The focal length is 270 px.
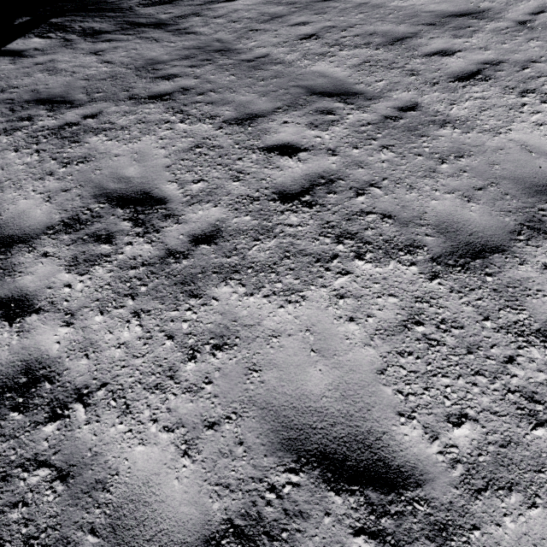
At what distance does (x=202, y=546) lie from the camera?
200cm

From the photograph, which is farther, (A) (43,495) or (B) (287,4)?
(B) (287,4)

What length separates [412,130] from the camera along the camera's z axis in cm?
433

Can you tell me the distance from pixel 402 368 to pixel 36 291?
4.14 meters

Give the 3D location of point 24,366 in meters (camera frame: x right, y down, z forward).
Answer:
(-2.55, 0.95, 2.80)

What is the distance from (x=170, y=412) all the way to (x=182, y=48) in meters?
9.17

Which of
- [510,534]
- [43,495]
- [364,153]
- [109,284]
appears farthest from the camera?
[364,153]

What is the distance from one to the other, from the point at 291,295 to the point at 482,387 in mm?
1857

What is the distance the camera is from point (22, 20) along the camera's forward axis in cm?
978

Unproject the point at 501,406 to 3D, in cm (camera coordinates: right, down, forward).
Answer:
(188, 110, 226)

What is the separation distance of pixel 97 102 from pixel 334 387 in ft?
22.8

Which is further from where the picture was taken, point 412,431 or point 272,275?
point 272,275

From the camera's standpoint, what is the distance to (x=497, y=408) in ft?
7.40

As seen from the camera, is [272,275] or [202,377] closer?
[202,377]

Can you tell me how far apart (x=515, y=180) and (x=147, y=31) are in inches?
434

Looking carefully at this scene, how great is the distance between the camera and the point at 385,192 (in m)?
3.63

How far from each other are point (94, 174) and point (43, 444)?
3737 mm

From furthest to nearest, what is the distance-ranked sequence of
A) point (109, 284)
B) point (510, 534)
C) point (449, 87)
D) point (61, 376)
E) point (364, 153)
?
point (449, 87) > point (364, 153) > point (109, 284) > point (61, 376) > point (510, 534)

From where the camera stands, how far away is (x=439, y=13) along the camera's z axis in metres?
6.45

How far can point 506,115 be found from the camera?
420 cm

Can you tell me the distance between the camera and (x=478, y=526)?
1.92m

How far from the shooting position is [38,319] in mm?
3084

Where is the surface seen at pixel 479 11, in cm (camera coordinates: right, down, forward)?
(460, -587, 612)
